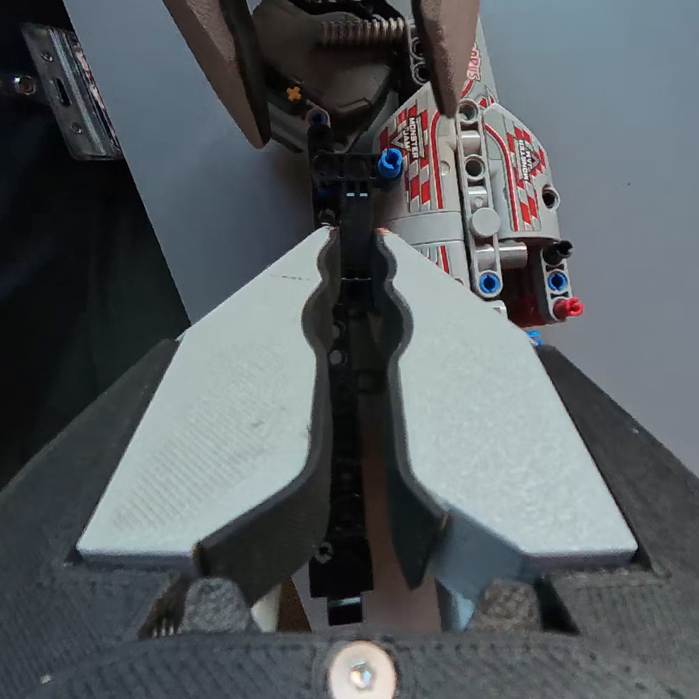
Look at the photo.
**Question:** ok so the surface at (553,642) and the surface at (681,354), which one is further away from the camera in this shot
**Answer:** The surface at (681,354), by depth.

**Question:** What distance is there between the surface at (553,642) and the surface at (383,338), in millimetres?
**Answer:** Around 67 millimeters.

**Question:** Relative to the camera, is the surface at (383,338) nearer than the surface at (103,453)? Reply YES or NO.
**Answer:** NO.

